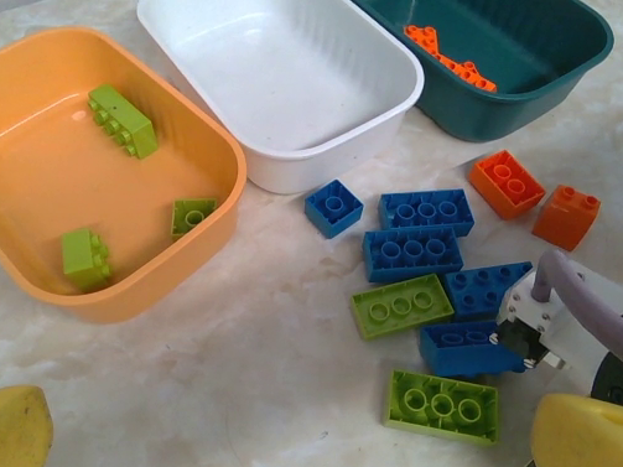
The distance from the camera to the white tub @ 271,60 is 0.47 m.
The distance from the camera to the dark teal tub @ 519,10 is 0.48 m.
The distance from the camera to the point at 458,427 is 0.29 m.
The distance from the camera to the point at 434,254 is 0.35 m.
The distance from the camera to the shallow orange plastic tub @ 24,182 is 0.38 m.
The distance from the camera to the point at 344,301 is 0.34 m.
